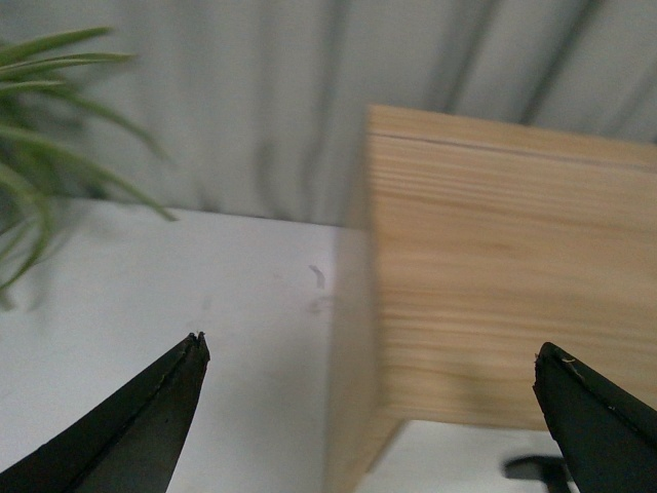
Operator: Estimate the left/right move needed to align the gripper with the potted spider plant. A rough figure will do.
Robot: 27 centimetres left
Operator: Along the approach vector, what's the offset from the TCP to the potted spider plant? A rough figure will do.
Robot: 32 centimetres
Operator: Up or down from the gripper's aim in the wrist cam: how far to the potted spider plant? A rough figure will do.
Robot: 2 centimetres up
